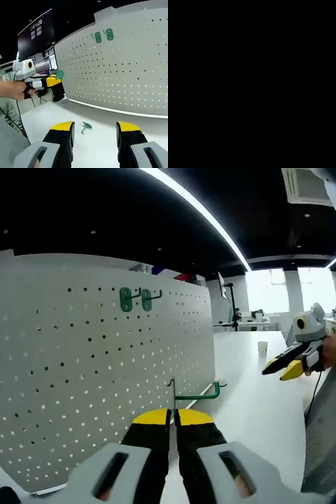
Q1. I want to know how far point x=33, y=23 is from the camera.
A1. About 0.661 m

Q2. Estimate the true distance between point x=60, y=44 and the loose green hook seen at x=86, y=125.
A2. About 0.438 m

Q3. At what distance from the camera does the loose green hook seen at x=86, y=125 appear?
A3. About 0.332 m

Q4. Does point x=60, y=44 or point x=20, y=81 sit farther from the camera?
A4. Point x=60, y=44

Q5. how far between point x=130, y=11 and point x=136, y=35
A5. About 2.795 m

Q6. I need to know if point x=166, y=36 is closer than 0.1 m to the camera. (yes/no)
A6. No

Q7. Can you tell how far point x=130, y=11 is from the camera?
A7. About 1.807 m

